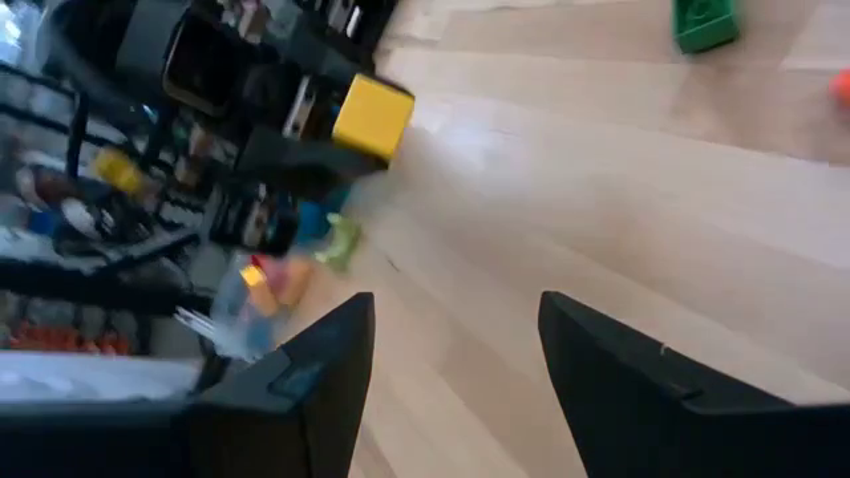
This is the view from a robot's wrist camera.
Query: pointing at the yellow cube at 376,112: required horizontal and vertical move
Result: left 3.3 centimeters, up 4.0 centimeters
Query: Going 6 centimeters along the direction the fingers point: short of the yellow cube at 376,112 still?
Result: yes
